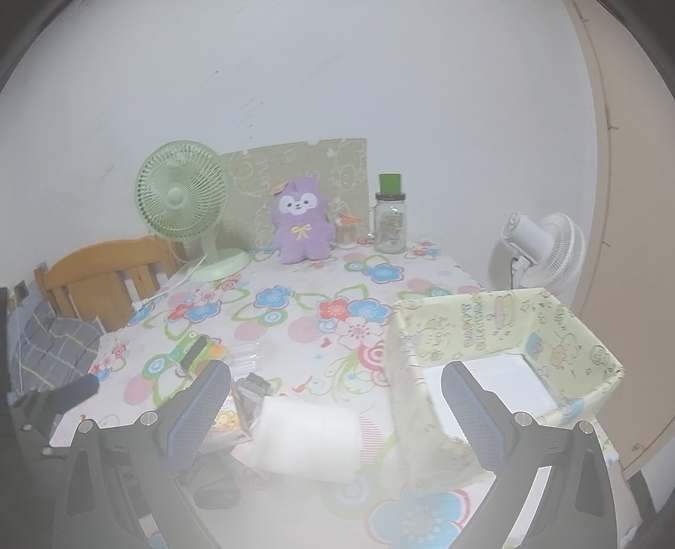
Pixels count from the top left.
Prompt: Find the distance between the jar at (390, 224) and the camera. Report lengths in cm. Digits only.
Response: 56.6

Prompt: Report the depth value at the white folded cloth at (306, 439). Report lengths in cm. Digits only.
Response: 18.4

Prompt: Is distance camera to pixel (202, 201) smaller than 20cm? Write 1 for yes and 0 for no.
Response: 0

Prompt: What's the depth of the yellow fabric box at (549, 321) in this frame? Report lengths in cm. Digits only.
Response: 21.5

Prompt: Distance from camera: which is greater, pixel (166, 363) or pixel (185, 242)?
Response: pixel (185, 242)

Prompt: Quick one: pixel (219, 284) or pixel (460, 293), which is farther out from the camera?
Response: pixel (219, 284)

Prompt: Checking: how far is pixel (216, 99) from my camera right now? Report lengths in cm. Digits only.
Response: 50.0

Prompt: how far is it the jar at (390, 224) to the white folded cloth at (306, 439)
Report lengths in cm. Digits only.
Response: 48.9

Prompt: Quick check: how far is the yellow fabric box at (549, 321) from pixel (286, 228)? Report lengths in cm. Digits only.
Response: 52.8

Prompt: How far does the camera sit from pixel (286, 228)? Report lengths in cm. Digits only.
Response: 57.3

